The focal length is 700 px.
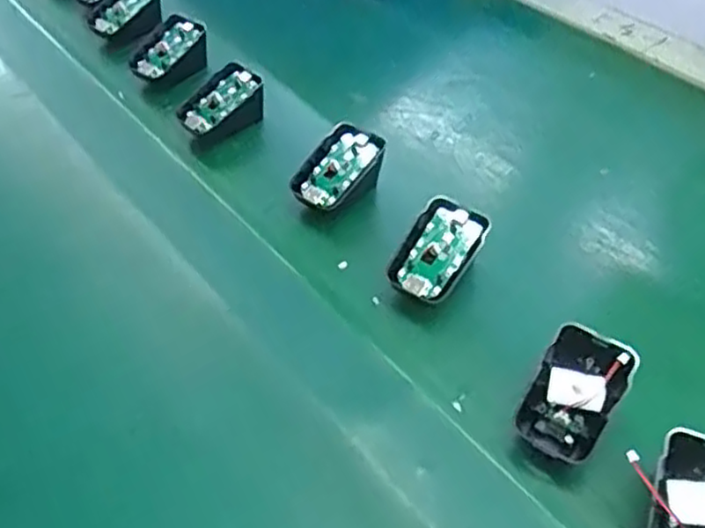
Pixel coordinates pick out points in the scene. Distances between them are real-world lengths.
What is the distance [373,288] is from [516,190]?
0.15 m

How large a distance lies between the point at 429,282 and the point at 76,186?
0.867ft

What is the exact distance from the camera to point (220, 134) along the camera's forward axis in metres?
0.56

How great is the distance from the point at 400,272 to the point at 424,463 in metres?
0.12

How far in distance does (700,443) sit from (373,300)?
0.20 meters

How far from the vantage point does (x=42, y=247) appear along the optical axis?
47.4 cm

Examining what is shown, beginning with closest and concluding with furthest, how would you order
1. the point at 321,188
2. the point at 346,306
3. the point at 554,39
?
the point at 346,306
the point at 321,188
the point at 554,39

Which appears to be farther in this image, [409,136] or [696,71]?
[696,71]

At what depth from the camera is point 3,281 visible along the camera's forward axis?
0.46 meters

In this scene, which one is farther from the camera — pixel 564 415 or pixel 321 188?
pixel 321 188

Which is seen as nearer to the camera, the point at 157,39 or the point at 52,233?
the point at 52,233

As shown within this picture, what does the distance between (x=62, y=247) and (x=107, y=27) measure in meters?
0.29

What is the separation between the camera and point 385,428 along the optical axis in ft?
1.26

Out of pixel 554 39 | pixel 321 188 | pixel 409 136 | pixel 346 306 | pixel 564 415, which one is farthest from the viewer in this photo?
pixel 554 39

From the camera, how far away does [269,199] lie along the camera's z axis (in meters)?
0.52

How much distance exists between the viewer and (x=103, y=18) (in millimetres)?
659

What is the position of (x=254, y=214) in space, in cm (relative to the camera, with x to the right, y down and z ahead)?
(-7.2, -3.7, 51.5)

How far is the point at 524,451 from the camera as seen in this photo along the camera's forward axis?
0.39 m

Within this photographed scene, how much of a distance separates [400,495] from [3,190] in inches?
14.64

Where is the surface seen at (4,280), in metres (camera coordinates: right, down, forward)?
(-0.231, 0.011, 0.463)

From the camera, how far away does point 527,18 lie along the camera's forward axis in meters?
0.72

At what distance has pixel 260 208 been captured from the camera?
51.6 cm

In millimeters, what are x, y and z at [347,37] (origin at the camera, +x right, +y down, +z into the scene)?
(-7, -294, 903)
